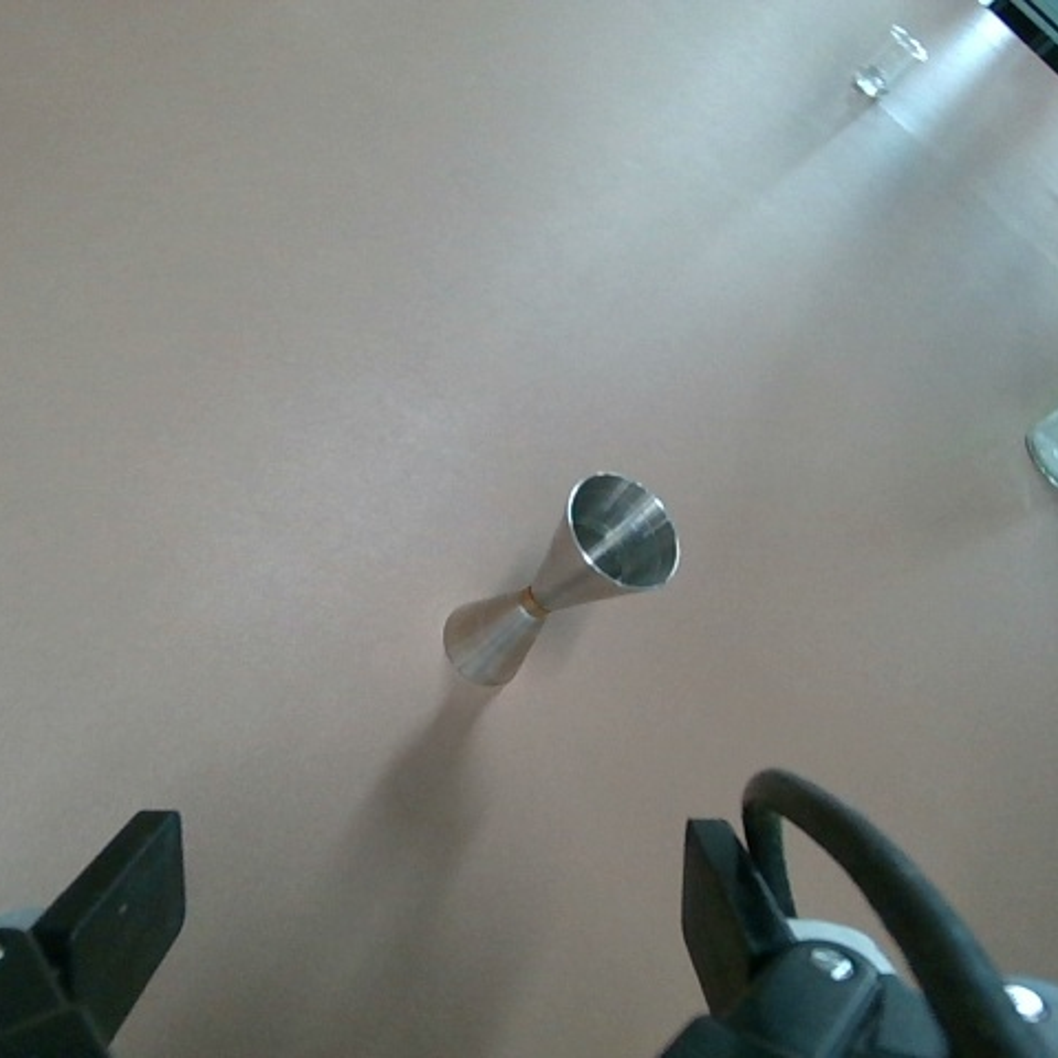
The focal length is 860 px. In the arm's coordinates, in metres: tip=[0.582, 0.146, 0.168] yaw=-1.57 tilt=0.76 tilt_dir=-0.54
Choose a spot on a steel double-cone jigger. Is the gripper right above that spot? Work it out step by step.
Steel double-cone jigger: at (616, 538)
Where the gripper would land: (248, 952)
Offset right in the image ~ 0.103 m
Offset up in the image ~ 0.139 m
Image right, in the arm's axes = (cos(yaw), sin(yaw)) = (cos(-1.57), sin(-1.57)) = (0.001, -1.000)
Image up, in the arm's axes = (-sin(yaw), cos(yaw)) = (1.000, 0.001)
Move = offset right * image right + offset up * image up = 0.103 * (0.001, -1.000) + 0.139 * (1.000, 0.001) = (0.139, -0.103) m
Target = tip + move = (0.582, 0.146) + (0.139, -0.103) = (0.721, 0.043) m
Distance to move = sqrt(0.139**2 + (-0.103)**2) = 0.173 m
Lined up (within 0.02 m)? 0.173 >= 0.02, so no
